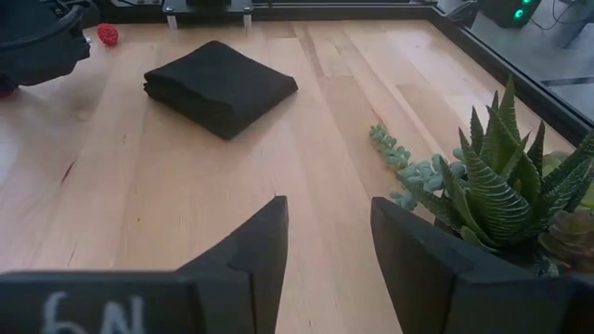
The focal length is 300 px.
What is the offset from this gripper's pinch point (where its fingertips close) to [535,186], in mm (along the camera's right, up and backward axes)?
(92, 10, -18)

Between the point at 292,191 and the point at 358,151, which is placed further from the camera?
the point at 358,151

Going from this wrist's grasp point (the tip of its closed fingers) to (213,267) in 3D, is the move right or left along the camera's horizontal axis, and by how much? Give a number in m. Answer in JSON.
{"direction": "left", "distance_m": 0.027}

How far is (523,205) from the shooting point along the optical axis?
0.419ft

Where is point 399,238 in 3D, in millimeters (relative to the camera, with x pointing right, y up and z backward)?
(28, -20, -83)

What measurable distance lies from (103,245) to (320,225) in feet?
0.490

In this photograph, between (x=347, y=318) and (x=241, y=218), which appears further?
(x=241, y=218)

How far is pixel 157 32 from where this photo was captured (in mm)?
411

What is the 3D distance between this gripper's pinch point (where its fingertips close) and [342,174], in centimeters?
15.2

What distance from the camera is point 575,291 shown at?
0.036 meters

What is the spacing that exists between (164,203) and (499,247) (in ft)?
0.703

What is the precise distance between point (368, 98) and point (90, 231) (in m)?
0.287

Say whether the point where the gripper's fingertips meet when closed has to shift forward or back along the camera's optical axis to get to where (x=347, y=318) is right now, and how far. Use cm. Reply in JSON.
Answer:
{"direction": "forward", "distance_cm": 7.0}

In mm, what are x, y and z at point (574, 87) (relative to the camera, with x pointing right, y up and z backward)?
(1877, 530, -2004)

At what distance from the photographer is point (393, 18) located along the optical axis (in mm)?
493

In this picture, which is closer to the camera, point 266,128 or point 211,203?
point 211,203

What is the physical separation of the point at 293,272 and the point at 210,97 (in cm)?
16.7

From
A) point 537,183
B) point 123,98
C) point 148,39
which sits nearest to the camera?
point 537,183

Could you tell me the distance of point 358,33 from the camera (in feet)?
1.476

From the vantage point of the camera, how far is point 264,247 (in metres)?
0.072

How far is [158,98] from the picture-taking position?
1.000 feet

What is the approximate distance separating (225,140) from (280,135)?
52 millimetres

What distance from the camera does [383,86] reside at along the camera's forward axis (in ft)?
1.168

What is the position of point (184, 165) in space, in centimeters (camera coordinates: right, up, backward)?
(-9.4, 0.1, -25.3)

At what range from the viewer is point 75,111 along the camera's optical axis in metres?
0.290

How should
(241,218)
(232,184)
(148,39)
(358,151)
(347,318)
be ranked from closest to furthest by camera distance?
(347,318) → (241,218) → (232,184) → (358,151) → (148,39)

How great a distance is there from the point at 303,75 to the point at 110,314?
350 millimetres
